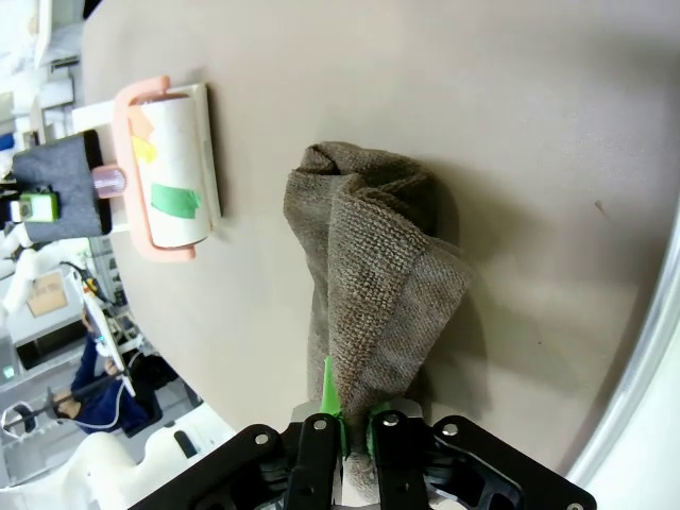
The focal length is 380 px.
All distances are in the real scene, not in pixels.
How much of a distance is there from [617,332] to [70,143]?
1.156 ft

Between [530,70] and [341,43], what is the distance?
92 millimetres

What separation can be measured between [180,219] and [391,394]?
0.20m

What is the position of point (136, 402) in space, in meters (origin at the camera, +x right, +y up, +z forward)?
(-1.365, -0.933, 2.244)

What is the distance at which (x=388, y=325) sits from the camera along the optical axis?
11.5 cm

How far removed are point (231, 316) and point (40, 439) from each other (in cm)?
440.4

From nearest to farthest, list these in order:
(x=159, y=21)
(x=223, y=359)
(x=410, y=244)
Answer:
1. (x=410, y=244)
2. (x=159, y=21)
3. (x=223, y=359)

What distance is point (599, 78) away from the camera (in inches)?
3.86

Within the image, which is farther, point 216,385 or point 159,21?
point 216,385

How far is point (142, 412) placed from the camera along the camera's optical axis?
2.30 metres

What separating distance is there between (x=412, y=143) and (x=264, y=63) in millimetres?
112

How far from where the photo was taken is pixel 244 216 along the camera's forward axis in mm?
274

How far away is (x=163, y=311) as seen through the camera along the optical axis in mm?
525

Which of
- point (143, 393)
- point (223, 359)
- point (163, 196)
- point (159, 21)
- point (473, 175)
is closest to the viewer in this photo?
point (473, 175)

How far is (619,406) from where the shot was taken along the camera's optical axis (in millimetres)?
101

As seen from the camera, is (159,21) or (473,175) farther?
(159,21)

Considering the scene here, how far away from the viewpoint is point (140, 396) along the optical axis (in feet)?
7.43

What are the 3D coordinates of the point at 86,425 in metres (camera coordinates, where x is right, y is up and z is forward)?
(-1.706, -1.093, 2.055)

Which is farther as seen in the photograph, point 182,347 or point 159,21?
point 182,347

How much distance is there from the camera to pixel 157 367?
236.2cm

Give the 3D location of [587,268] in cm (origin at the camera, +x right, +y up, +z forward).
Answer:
(9.2, -0.2, 12.4)

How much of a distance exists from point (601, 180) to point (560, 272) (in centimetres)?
4.0

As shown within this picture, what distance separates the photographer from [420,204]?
5.93 inches
